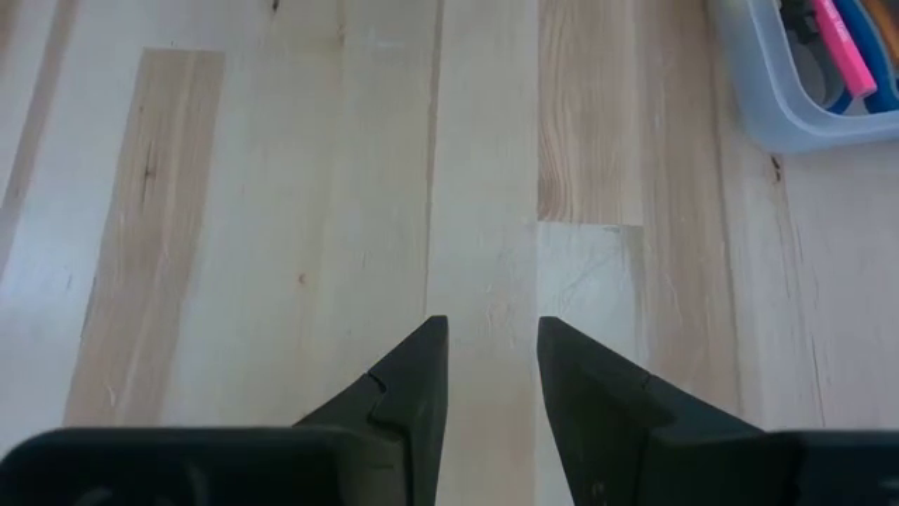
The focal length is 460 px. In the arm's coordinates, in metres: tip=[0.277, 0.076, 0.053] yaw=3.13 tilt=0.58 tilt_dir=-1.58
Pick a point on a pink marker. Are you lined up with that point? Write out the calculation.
Pink marker: pixel (835, 34)
Where the gripper would land: (478, 342)
Error right in the picture ≈ 0.138 m
Error up in the picture ≈ 0.117 m
Picture right, in the arm's axes = (cos(yaw), sin(yaw)) = (cos(3.13), sin(3.13)) = (-1.000, 0.012)
Picture up, in the arm's axes = (-sin(yaw), cos(yaw)) = (-0.012, -1.000)
Move = error right * picture right + error up * picture up = 0.138 * (-1.000, 0.012) + 0.117 * (-0.012, -1.000) = (-0.139, -0.115) m
Target = tip + move = (0.277, 0.076) + (-0.139, -0.115) = (0.138, -0.039) m
Distance to move = sqrt((-0.139)^2 + (-0.115)^2) = 0.180 m
Lined up (within 0.02 m)? 0.180 >= 0.02, so no
